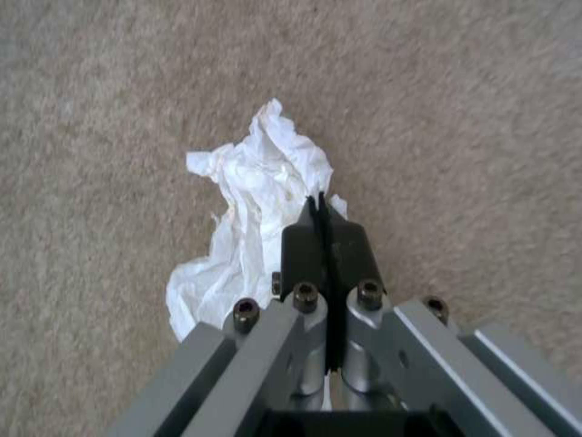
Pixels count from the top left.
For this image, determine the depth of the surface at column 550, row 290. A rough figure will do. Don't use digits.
five inches
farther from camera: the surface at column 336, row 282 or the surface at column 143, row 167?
the surface at column 143, row 167
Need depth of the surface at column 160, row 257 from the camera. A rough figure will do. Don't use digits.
seven inches
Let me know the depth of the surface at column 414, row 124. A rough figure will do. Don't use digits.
six inches
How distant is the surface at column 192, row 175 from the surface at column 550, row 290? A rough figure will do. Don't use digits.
seven inches
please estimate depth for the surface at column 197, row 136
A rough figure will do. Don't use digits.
seven inches
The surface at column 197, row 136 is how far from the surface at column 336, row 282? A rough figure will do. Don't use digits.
five inches
